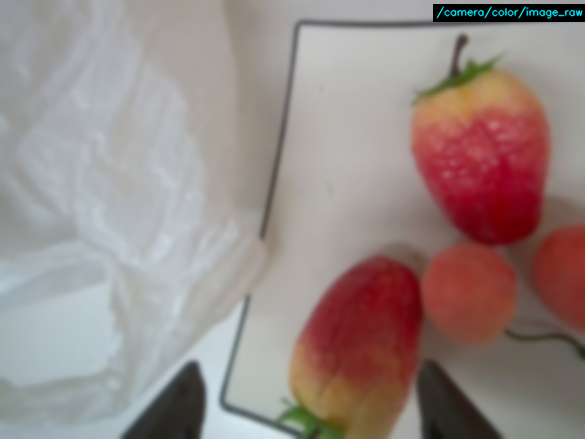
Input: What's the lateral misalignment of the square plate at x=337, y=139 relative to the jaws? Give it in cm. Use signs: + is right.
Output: 2.0
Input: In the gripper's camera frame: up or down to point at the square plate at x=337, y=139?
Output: up
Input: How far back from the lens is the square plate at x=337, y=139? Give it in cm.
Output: 19.2
